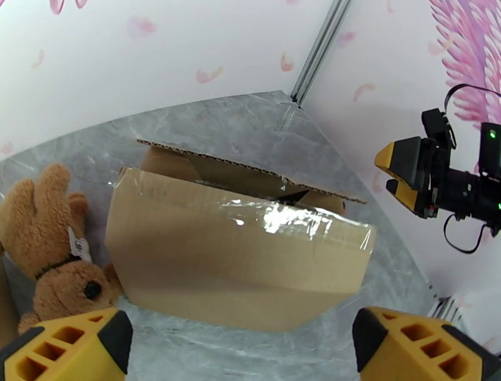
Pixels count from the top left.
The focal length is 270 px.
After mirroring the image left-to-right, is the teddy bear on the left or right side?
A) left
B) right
B)
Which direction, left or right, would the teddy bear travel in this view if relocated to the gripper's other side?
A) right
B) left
A)
